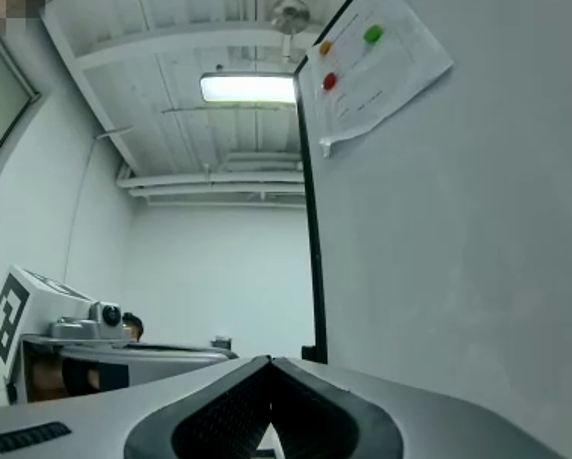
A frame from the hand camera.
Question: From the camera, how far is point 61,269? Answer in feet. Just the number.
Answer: 3.9

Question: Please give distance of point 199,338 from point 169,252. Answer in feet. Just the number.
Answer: 3.0

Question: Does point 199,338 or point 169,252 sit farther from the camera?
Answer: point 169,252

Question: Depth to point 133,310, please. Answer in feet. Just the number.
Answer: 6.1

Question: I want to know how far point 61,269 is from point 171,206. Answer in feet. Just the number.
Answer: 4.3

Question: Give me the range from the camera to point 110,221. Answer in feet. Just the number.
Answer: 6.0

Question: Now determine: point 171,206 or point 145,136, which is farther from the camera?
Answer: point 171,206

